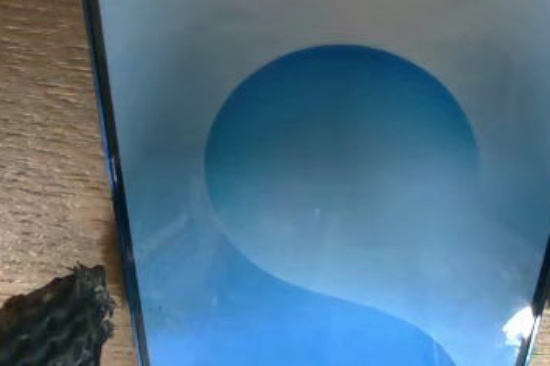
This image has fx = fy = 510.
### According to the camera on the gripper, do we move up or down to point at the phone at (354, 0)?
Up

